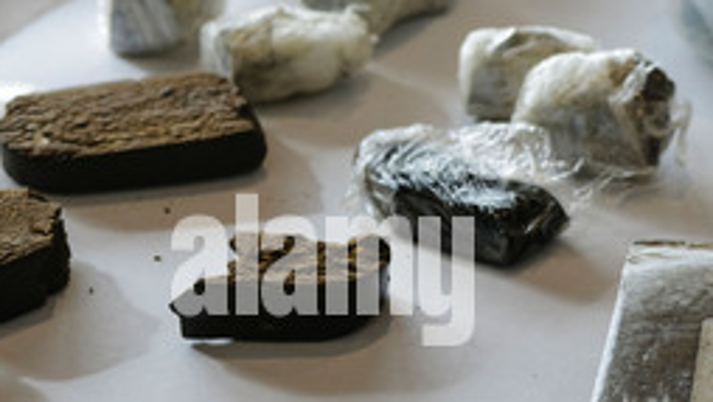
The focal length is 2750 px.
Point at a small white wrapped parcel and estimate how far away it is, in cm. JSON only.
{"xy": [287, 49], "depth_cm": 76.3}
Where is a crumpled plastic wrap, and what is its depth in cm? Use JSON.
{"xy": [464, 184], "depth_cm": 70.3}
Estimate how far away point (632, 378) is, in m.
0.627
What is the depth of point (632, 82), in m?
0.718
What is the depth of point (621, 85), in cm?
71.8
